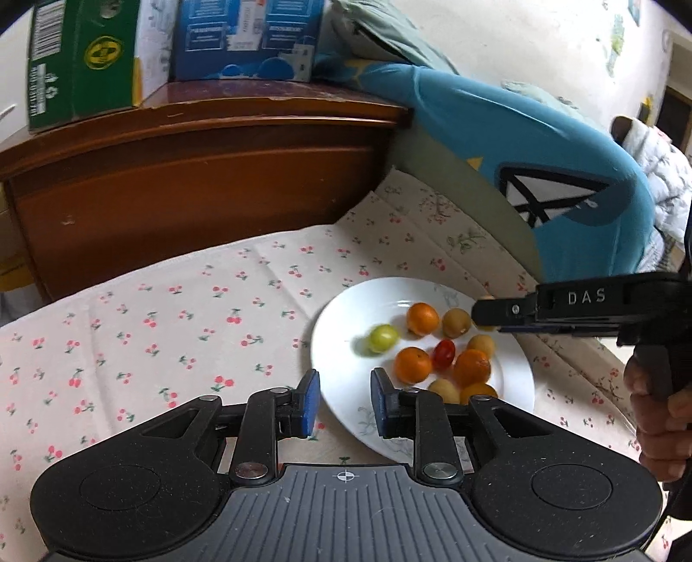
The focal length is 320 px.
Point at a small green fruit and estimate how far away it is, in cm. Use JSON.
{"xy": [383, 339], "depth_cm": 25.6}
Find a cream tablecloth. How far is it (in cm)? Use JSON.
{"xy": [172, 328], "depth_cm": 24.5}
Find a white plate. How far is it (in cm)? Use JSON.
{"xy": [337, 346], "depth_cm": 26.0}
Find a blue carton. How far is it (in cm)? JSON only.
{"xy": [246, 39], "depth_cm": 36.3}
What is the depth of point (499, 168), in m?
0.269
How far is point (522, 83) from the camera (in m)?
0.759
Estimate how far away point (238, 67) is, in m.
0.395
